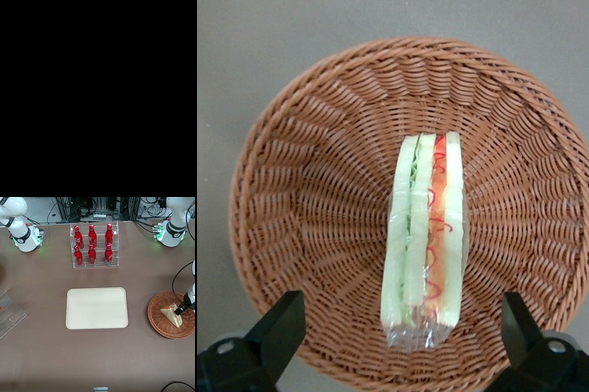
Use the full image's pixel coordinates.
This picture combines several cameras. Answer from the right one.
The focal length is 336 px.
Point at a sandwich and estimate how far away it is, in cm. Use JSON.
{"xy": [426, 237], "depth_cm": 21.8}
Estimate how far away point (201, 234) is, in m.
0.32
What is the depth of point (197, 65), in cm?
29.4
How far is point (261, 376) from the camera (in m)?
0.09
